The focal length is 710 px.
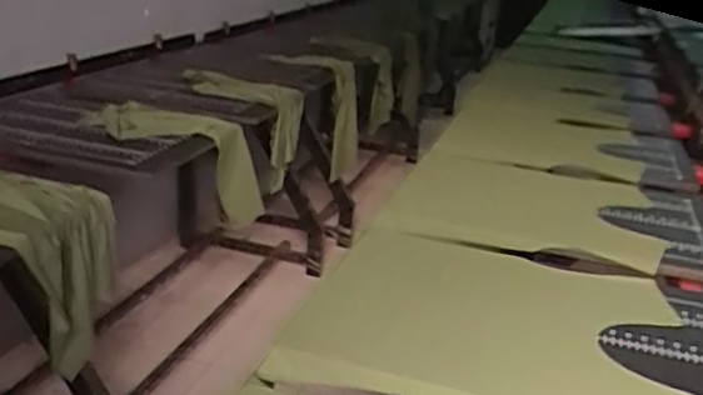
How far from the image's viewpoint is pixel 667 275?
1108mm

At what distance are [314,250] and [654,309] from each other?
1627 mm

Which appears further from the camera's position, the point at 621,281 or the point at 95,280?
the point at 95,280

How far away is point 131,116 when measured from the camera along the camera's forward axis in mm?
1553

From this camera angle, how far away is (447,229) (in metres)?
1.197

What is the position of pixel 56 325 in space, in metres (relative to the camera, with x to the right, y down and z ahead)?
(-0.471, 0.205, 1.136)

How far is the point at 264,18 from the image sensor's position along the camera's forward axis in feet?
9.418

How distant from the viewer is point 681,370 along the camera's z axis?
88.1cm

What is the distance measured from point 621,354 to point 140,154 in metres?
0.965

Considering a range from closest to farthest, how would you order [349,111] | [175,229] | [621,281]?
[621,281] → [349,111] → [175,229]

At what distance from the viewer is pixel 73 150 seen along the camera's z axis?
1458 millimetres

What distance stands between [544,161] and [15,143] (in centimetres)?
110.1

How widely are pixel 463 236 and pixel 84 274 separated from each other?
2.035 feet

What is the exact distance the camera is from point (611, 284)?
1.083 metres

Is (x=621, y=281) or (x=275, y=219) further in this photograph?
(x=275, y=219)

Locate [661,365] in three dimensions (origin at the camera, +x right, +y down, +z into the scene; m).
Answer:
(0.383, 0.208, 0.878)

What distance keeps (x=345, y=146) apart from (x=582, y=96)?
0.854 metres

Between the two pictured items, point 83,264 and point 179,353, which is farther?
point 179,353

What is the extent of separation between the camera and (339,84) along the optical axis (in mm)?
2147

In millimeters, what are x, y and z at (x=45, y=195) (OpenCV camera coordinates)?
(-490, -3, 1138)

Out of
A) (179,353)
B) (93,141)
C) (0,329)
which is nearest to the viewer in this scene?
(93,141)

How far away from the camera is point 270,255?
2.585 meters

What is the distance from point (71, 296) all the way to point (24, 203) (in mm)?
170
